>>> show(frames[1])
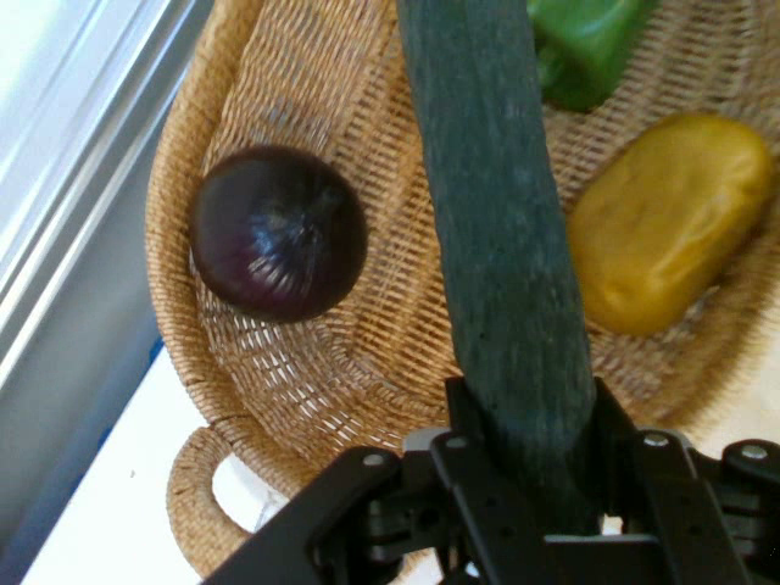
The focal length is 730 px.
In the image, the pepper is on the right.
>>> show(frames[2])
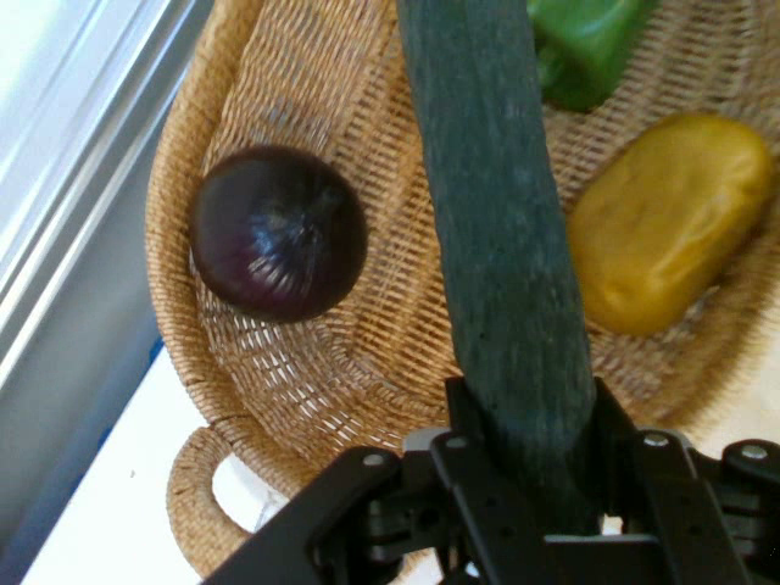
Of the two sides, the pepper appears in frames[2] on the right.
